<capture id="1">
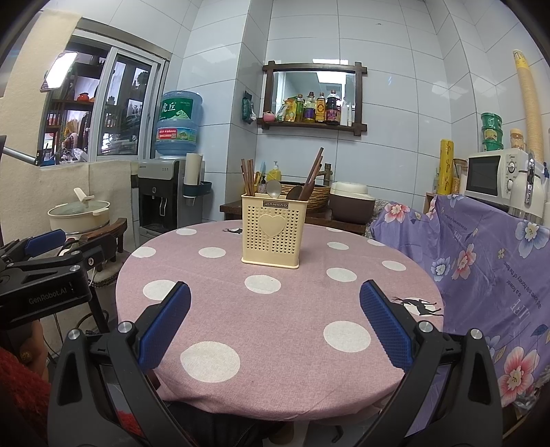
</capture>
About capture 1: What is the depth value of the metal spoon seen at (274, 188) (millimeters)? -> 475 millimetres.
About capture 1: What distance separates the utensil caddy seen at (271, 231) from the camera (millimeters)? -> 461 millimetres.
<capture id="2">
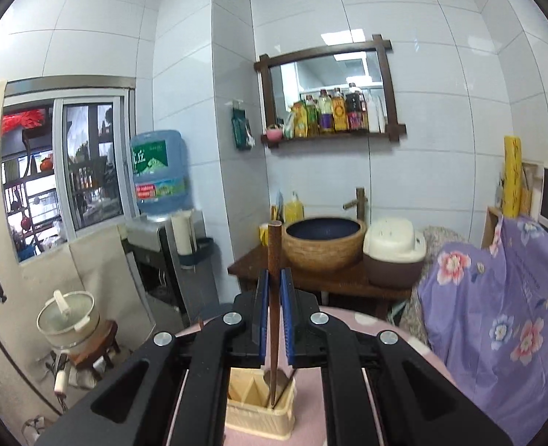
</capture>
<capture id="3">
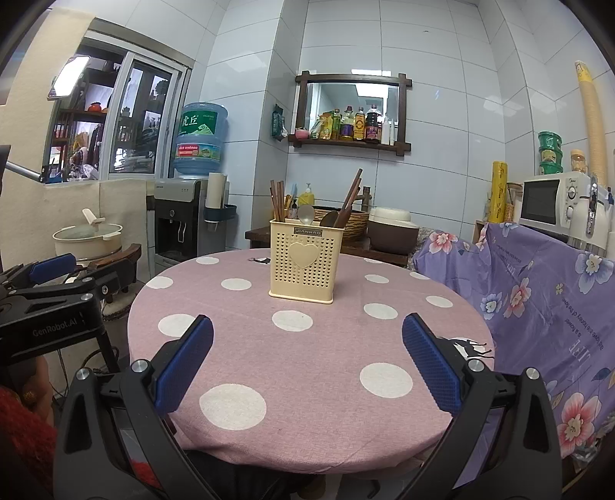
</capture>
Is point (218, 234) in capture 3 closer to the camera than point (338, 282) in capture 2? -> No.
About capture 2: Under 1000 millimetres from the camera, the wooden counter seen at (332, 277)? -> Yes.
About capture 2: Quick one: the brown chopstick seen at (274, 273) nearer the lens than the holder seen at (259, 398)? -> Yes.
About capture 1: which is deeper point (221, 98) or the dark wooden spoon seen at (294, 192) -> Point (221, 98).
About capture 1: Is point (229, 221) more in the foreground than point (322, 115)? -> Yes.
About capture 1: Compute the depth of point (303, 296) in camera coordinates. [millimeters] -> 363 millimetres.
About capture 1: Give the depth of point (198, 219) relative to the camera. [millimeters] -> 1280 millimetres.
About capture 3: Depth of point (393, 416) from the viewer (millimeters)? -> 197 millimetres.
